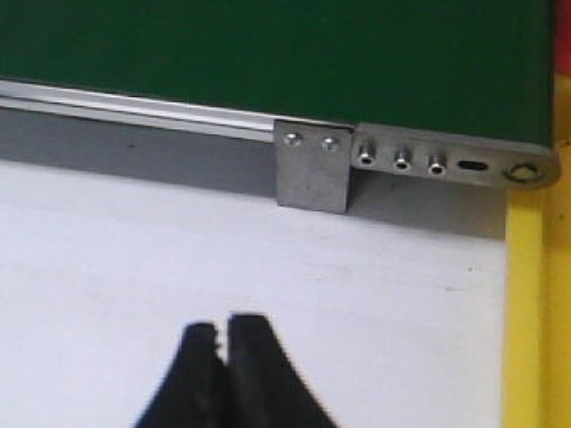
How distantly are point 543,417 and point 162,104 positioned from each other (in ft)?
0.634

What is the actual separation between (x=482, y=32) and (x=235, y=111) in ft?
0.367

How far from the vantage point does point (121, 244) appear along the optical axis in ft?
1.284

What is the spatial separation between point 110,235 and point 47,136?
0.070 m

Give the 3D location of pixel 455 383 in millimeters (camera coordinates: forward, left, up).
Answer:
(359, -70, -70)

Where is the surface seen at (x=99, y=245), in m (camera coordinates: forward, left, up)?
(0.391, 0.089, -0.015)

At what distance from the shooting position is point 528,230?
0.359m

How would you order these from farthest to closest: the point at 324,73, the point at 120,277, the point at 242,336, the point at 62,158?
the point at 62,158 → the point at 120,277 → the point at 324,73 → the point at 242,336

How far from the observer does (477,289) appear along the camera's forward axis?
1.244 ft

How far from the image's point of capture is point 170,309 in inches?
14.77

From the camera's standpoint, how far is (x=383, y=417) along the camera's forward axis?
0.352 m

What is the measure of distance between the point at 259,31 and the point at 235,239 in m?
0.098

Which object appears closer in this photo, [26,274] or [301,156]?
[301,156]

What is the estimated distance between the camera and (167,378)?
0.317 feet

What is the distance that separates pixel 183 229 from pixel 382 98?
11.6 cm

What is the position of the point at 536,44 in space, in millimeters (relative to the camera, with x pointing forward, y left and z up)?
(356, -105, 72)

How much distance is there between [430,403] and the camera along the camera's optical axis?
0.354 m

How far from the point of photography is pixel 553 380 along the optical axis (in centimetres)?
35.6

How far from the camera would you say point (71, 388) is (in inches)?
14.07

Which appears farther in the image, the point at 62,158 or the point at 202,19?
the point at 62,158

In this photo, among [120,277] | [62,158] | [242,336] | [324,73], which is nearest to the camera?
[242,336]

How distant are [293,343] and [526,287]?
0.326ft

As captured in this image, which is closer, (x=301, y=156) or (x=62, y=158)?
(x=301, y=156)
